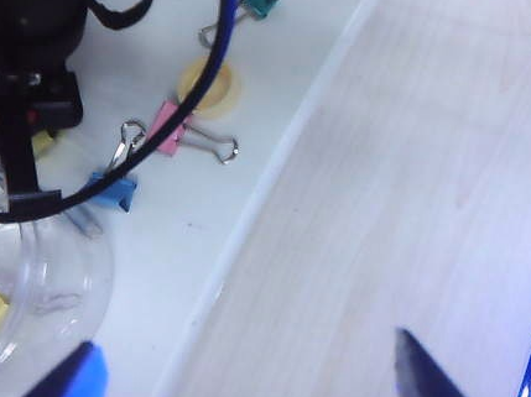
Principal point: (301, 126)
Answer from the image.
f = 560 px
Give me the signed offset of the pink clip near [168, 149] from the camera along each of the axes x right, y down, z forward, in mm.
(-72, 12, 304)

